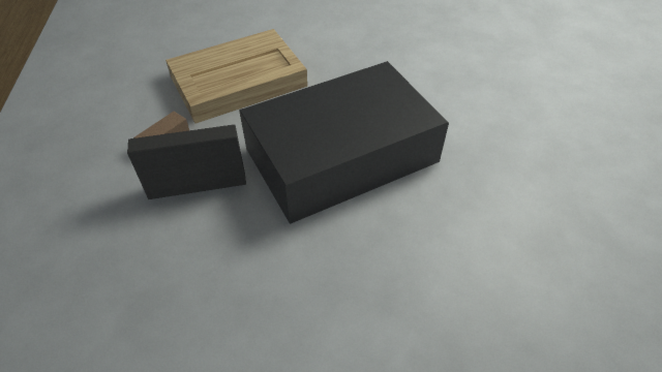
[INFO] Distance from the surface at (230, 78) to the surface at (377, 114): 19.7 centimetres
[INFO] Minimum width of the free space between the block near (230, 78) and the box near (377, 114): 6.6 centimetres
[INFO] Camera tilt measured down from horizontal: 50 degrees
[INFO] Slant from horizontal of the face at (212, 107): 90 degrees
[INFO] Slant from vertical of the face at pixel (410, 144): 1 degree
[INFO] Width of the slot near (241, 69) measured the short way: 3.9 centimetres
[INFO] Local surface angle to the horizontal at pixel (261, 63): 0 degrees
